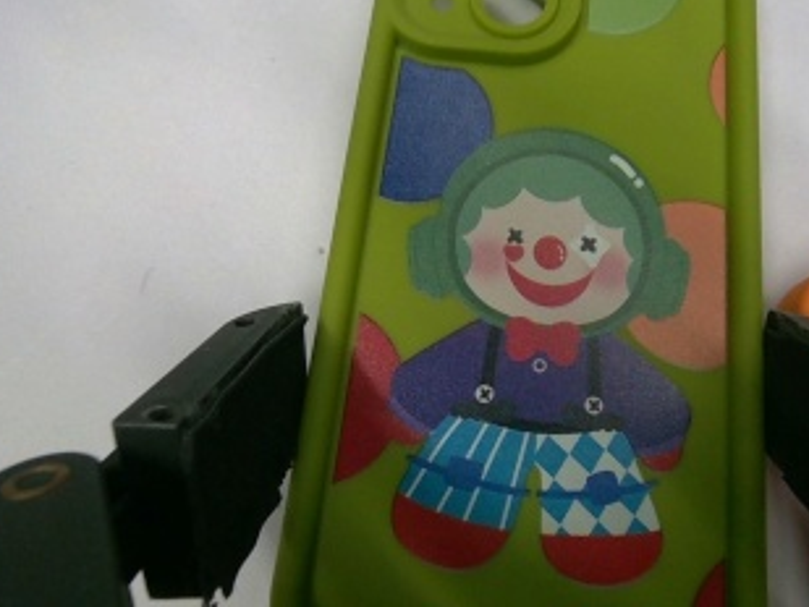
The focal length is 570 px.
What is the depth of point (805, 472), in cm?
7.7
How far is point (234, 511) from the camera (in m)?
0.068
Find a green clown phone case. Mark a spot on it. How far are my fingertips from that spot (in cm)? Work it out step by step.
Where the fingertips would meet: pixel (518, 326), depth: about 11.2 cm
Green clown phone case: pixel (530, 469), depth: about 8.1 cm
Forward = object depth - fingertip depth = 8.1 - 11.2 = -3.1 cm
Right of the fingertips: about -0.1 cm
Down from the fingertips: about 1.9 cm
Straight-line distance = sqrt(forward^2 + right^2 + down^2) = sqrt((-3.1)^2 + (-0.1)^2 + 1.9^2) = 3.6 cm
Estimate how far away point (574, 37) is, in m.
0.102
